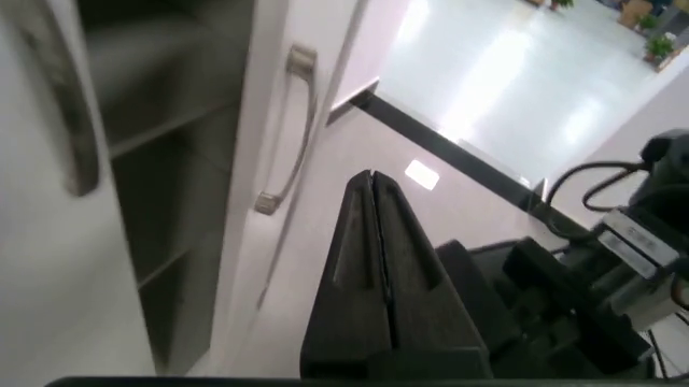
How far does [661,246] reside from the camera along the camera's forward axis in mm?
218

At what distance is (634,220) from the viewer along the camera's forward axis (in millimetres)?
234

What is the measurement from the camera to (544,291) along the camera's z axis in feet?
0.861

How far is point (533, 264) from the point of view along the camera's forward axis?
0.862 feet

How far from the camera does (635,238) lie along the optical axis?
22.8 cm

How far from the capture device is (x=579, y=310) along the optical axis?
251mm

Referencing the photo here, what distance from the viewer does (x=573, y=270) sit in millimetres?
274

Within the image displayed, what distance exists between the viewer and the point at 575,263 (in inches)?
11.00

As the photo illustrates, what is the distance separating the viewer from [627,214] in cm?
24.2
